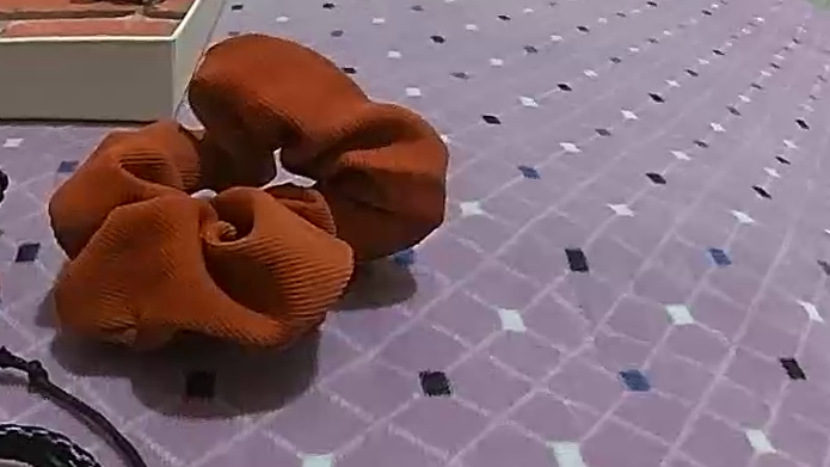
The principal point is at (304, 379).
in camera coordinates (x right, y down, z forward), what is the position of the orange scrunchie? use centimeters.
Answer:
(-1.2, -1.4, 14.1)
